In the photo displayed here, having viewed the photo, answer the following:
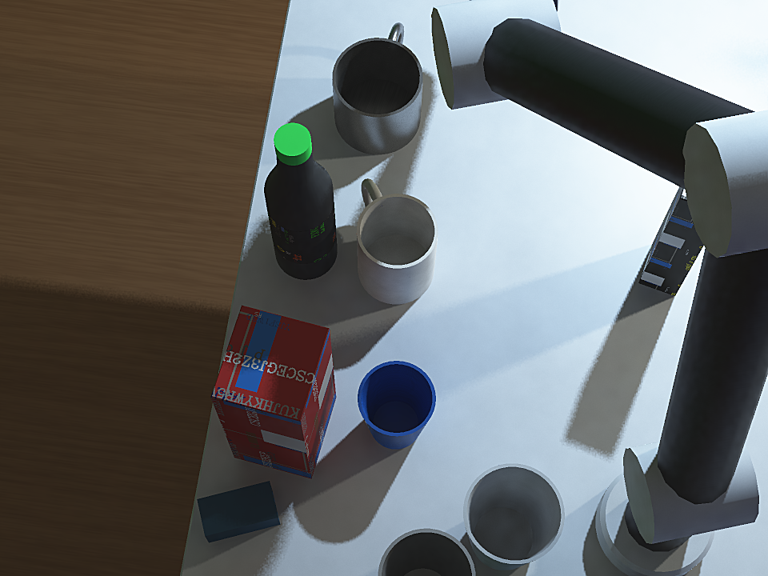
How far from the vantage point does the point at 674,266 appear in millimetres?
1242

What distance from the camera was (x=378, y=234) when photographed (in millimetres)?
1306

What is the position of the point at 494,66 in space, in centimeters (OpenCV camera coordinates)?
(7.8, -15.7, 96.9)

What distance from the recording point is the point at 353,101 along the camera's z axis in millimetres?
1370

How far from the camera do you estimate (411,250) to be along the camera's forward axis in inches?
51.65

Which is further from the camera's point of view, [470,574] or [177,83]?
[177,83]

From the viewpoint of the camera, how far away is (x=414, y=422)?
125.0 centimetres

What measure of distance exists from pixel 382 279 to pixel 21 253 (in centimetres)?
120.4

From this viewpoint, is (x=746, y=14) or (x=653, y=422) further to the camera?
(x=746, y=14)

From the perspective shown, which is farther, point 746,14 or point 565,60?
point 746,14

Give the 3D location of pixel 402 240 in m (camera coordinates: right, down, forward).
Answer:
(0.018, -0.046, 1.315)

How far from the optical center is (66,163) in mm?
2344

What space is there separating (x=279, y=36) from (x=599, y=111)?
1.641 metres

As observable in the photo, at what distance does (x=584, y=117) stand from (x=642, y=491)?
0.323 m

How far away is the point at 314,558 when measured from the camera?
1208 mm

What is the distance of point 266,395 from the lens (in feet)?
3.489

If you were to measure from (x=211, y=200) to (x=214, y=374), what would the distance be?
311 millimetres
